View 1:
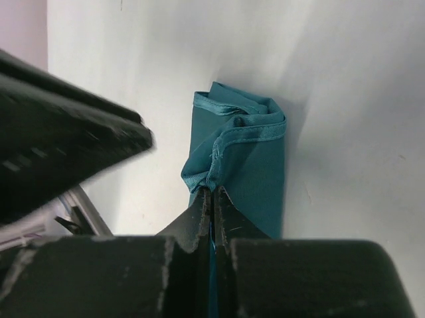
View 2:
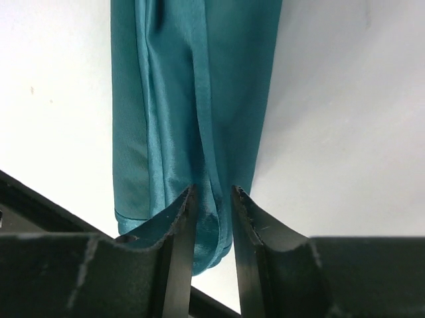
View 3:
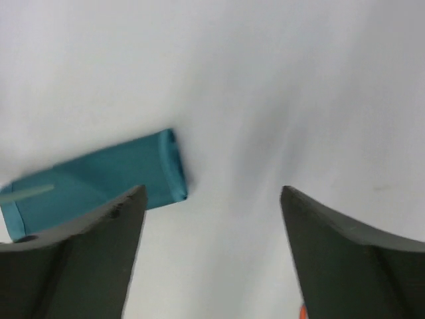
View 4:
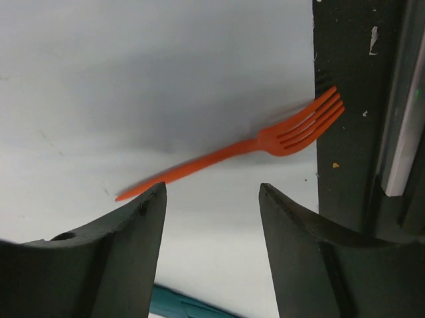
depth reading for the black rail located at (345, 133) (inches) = 5.8
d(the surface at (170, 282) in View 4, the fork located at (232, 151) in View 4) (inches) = 9.5
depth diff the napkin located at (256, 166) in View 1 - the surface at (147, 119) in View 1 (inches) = -4.6
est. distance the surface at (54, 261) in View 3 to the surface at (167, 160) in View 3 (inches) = 8.4
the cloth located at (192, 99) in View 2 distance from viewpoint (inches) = 6.0
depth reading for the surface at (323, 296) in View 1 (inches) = 1.1
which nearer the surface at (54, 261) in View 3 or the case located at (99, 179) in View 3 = surface at (54, 261) in View 3
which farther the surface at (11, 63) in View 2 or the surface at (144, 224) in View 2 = surface at (11, 63) in View 2
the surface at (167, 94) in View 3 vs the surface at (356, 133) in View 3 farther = surface at (167, 94) in View 3
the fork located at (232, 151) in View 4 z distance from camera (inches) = 6.3
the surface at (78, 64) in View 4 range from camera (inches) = 5.3
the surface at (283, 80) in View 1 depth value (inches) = 6.6
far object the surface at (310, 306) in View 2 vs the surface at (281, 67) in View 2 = surface at (281, 67) in View 2
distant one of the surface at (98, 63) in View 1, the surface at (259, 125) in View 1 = surface at (98, 63) in View 1
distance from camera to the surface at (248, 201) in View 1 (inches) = 6.4
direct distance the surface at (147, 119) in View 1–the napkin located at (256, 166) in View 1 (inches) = 6.3
